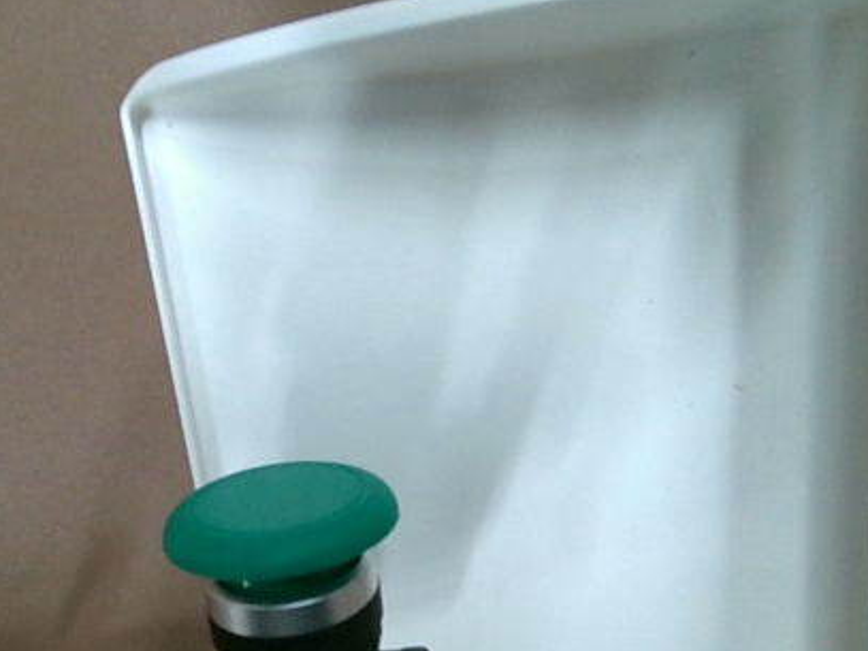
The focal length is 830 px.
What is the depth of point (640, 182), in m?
0.195
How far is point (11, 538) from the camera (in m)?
0.274
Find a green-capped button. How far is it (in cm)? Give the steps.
Location: (269, 526)
Edge pixels: (167, 552), (396, 511)
Size in the image = √((396 - 167)² + (552 - 511)²) = 233 px
Actual size ≈ 3.9 cm
Distance = focal length · actual size / size in the image = 830 · 3.9 / 233 = 13.9 cm
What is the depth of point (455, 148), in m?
0.199
